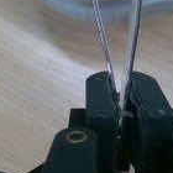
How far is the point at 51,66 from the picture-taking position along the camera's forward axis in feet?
0.68

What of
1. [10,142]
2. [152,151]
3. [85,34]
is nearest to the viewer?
[152,151]

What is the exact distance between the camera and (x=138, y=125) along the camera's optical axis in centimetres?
8.3

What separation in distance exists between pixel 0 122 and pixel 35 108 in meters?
0.03

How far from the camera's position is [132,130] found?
0.09 metres

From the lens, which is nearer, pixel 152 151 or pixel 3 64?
pixel 152 151

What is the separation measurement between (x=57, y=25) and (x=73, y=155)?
16.9 centimetres

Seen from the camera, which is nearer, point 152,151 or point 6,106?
point 152,151

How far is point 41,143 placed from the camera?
189 mm

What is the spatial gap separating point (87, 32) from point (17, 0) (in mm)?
70

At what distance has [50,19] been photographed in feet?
0.73

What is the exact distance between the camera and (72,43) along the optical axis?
21.2 cm

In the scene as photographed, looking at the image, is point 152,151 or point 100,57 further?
point 100,57

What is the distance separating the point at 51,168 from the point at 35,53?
162 mm

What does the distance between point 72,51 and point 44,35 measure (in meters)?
0.03

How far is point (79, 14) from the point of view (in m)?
0.21

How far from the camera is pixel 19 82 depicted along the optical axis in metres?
0.21

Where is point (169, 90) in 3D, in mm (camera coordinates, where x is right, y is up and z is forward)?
(59, -3, 189)

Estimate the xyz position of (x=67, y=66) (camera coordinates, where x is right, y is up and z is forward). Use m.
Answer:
(-0.014, 0.016, 0.206)

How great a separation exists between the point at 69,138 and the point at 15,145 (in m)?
0.13

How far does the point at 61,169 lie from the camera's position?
61mm

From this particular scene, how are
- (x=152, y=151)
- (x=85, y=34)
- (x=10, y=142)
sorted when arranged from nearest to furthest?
(x=152, y=151)
(x=10, y=142)
(x=85, y=34)

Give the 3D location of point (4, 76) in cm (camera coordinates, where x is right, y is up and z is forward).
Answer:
(-6.3, 0.8, 21.1)
